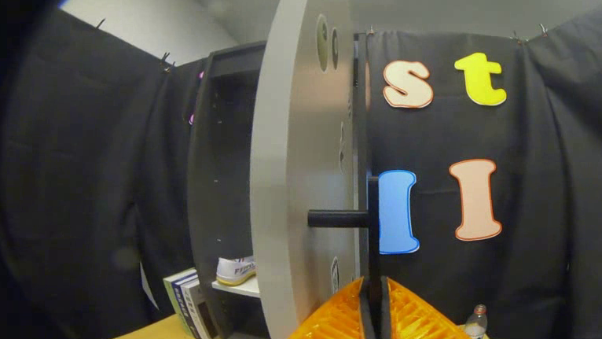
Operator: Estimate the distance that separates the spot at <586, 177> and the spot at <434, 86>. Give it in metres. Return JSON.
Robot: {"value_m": 0.667}
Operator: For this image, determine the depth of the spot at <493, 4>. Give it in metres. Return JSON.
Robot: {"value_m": 1.113}
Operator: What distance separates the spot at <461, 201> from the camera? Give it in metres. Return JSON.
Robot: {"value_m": 0.701}
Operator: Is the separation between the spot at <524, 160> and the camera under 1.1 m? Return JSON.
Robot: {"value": true}
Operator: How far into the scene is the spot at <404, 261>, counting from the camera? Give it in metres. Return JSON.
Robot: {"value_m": 0.726}
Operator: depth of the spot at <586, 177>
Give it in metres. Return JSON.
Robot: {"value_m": 0.430}
